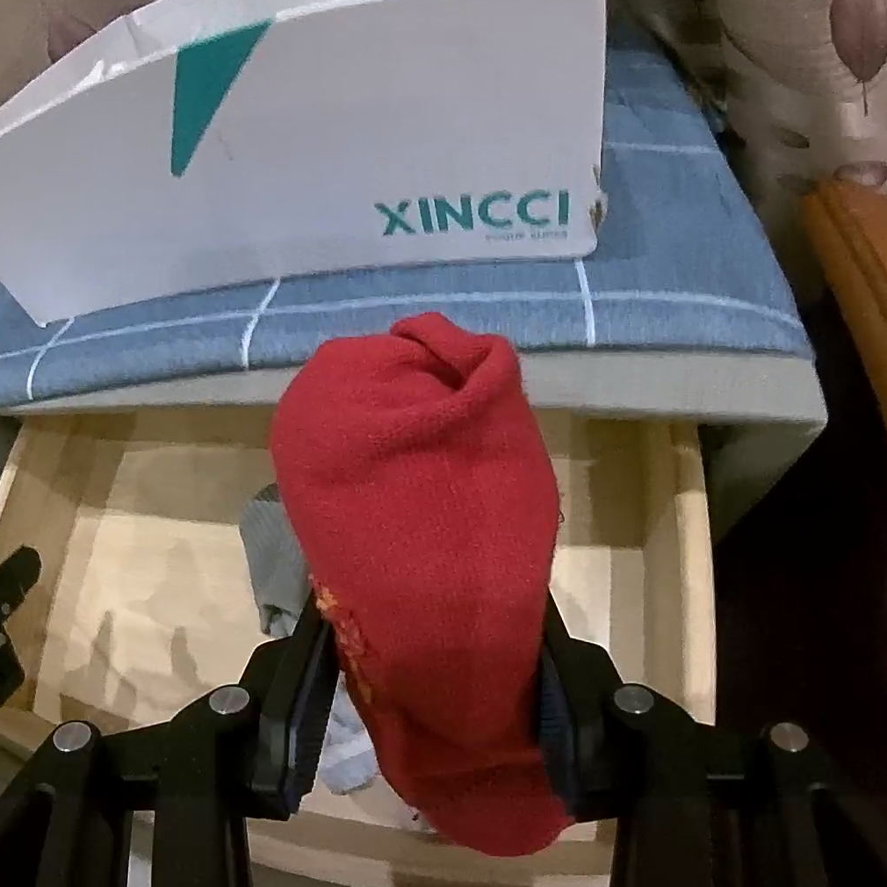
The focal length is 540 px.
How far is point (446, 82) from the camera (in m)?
0.136
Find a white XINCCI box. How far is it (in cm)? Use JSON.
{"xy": [379, 102], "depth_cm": 14.2}
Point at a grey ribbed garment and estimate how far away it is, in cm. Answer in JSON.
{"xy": [277, 566], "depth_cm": 26.8}
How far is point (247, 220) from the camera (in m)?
0.188
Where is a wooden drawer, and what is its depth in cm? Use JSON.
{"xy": [140, 609], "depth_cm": 30.4}
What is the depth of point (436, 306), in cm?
18.9
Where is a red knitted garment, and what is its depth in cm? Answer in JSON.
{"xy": [414, 470], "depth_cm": 8.3}
